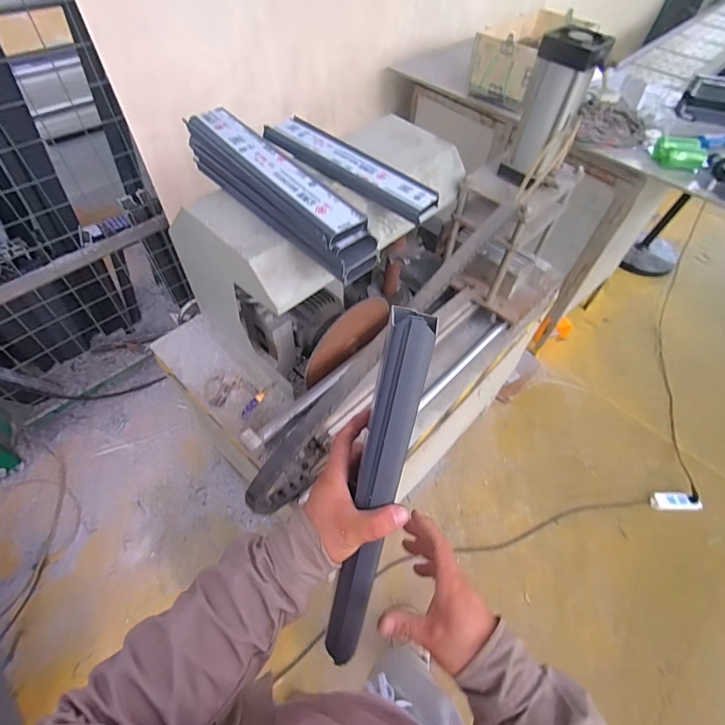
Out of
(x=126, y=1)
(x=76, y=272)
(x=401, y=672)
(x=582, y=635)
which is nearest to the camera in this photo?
(x=401, y=672)

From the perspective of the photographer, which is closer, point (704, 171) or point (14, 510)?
point (704, 171)

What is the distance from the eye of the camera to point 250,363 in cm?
100.3

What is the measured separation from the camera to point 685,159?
1.228 m

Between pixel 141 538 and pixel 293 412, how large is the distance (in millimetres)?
970

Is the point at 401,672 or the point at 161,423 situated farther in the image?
the point at 161,423

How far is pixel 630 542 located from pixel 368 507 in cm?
162.3

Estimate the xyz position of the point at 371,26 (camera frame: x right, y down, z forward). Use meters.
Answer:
(0.034, -1.312, 1.566)

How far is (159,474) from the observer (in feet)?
5.026

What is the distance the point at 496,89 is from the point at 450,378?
44.98 inches

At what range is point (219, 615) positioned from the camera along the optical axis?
356mm

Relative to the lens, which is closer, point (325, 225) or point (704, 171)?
point (325, 225)

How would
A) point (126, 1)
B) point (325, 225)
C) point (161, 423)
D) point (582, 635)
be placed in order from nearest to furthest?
point (325, 225), point (126, 1), point (582, 635), point (161, 423)

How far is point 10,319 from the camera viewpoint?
1.264 meters

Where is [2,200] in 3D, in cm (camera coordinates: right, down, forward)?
(-102.7, -46.2, 114.6)

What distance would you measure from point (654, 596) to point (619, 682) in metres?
0.319

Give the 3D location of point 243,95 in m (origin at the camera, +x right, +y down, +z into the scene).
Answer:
(-0.392, -0.882, 1.325)

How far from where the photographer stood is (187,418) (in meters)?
1.630

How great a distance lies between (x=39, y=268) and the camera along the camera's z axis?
1.303 m

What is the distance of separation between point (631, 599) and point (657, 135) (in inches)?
61.52

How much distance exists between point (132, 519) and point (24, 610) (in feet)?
1.217

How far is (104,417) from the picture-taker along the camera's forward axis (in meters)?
1.693

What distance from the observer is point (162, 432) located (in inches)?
64.02
